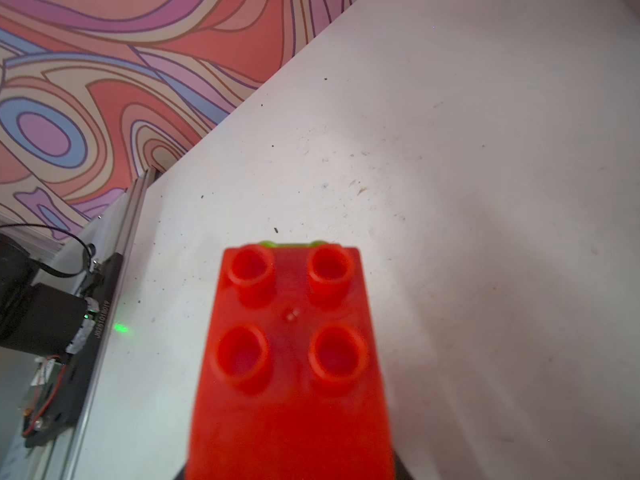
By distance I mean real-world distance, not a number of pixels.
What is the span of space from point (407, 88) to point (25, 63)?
0.532 metres

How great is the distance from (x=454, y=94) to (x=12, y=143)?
0.646 m

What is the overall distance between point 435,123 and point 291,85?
229 mm

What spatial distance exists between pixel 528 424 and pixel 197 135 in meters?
0.552

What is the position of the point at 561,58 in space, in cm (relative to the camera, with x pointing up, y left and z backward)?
(10.1, -14.3, -17.3)

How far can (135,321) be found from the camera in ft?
0.845

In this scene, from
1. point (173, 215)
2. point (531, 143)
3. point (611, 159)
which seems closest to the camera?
point (611, 159)

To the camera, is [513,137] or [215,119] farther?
[215,119]

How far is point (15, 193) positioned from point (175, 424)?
1.897 ft

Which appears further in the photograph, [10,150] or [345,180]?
[10,150]

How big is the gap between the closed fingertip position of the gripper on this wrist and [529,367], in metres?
0.088

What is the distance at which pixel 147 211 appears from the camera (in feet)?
1.299

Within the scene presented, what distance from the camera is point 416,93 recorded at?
22.1 centimetres

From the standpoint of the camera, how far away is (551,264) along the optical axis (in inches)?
4.82

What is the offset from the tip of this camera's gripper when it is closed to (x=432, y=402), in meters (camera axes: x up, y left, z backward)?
(-0.013, -0.054, -0.022)

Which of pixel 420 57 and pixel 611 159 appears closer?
pixel 611 159

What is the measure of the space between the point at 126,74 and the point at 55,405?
1.414 feet

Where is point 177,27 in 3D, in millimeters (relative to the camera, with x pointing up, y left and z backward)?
(301, 217, -390)

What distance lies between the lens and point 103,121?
0.430m

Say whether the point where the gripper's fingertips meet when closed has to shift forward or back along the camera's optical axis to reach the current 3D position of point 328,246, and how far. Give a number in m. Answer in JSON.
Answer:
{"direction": "back", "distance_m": 0.035}

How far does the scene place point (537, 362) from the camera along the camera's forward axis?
4.28 inches

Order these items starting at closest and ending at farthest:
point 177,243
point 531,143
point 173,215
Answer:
point 531,143
point 177,243
point 173,215

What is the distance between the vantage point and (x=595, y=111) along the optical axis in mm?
147

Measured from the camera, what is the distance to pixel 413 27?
274 mm

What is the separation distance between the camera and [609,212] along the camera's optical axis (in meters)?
0.123

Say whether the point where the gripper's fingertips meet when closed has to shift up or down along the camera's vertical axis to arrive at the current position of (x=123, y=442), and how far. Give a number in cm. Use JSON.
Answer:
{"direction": "down", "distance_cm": 8.9}

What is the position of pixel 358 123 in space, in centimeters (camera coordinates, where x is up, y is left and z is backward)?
(9.5, -3.3, -23.9)
